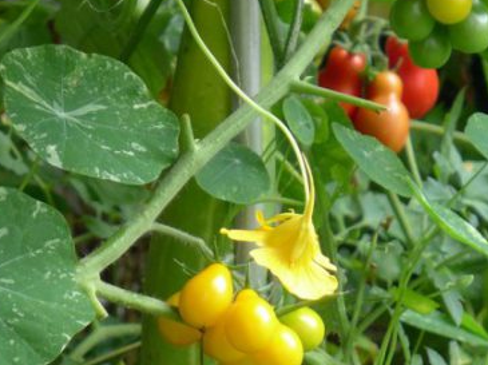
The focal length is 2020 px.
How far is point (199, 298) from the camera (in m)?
0.80
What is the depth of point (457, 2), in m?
0.93
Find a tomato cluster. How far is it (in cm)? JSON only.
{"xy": [239, 332], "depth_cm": 78.4}
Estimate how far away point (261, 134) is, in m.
0.92
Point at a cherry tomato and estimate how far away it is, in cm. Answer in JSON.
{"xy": [389, 115], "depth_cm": 107.1}
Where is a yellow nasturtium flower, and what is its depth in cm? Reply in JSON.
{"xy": [293, 246], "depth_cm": 78.5}
